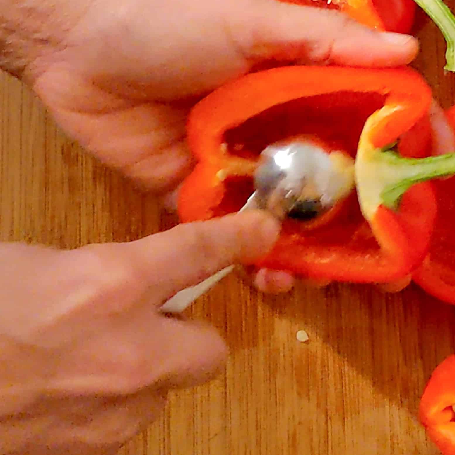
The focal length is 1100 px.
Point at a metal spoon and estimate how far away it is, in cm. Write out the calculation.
Pixel: (286, 195)
Edges: (160, 310), (340, 152)
Span in the image = sqrt((340 - 160)**2 + (310 - 152)**2) = 240 px
True span ~ 8.5 cm
Distance = focal length * true span / span in the image = 1100 * 8.5 / 240 = 39.0 cm
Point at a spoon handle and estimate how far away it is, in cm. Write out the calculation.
Pixel: (207, 283)
Edges: (176, 312), (257, 199)
Span in the image = sqrt((257 - 176)**2 + (312 - 199)**2) = 139 px
True span ~ 4.7 cm
Distance = focal length * true span / span in the image = 1100 * 4.7 / 139 = 37.2 cm
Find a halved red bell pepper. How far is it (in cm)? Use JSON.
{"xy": [346, 135], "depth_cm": 41.1}
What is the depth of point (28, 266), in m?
0.341
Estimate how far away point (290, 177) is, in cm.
38.7
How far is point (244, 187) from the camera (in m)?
0.403
